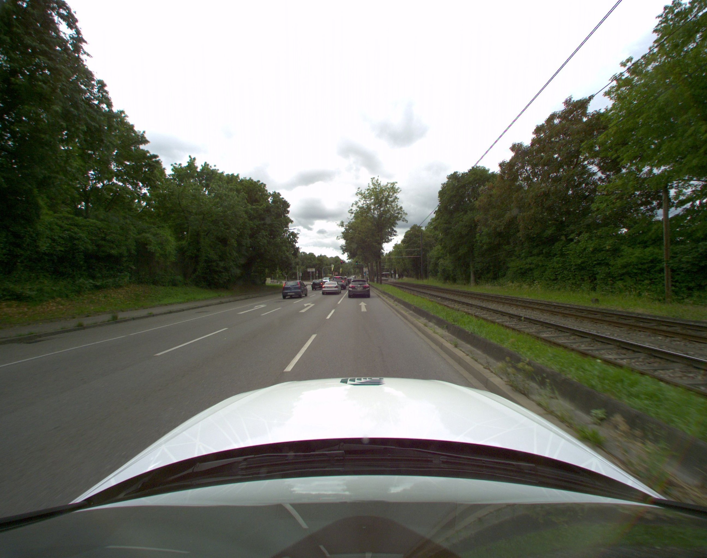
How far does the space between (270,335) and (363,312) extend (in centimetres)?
523

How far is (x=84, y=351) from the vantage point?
6260mm

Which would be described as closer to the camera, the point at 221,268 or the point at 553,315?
the point at 553,315

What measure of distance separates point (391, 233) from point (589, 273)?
3014 cm

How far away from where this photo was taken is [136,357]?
5.46 meters

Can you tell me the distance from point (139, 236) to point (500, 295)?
89.7ft

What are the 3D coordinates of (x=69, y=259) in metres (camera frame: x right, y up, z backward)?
(-16.01, 0.98, -14.68)

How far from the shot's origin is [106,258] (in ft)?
54.6

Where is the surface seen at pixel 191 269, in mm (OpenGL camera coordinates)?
(-14986, 658, -23675)

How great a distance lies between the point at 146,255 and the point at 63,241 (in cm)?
663

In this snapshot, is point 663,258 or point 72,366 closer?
point 72,366

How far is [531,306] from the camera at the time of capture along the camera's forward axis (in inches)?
563

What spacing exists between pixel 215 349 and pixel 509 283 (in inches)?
1071

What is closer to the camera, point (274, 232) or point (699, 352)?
point (699, 352)

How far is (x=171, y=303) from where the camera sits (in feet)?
59.2

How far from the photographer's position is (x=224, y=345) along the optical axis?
20.8 ft

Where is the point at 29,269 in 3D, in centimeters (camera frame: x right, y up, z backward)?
(-1583, 36, -1274)

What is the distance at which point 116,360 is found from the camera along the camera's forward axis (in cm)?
528

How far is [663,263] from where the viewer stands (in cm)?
1171

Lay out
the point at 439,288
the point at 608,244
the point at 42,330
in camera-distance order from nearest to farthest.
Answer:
1. the point at 42,330
2. the point at 608,244
3. the point at 439,288

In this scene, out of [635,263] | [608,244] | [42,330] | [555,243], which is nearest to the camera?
[42,330]

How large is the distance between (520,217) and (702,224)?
32.5 feet

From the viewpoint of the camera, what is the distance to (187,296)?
21.7 meters
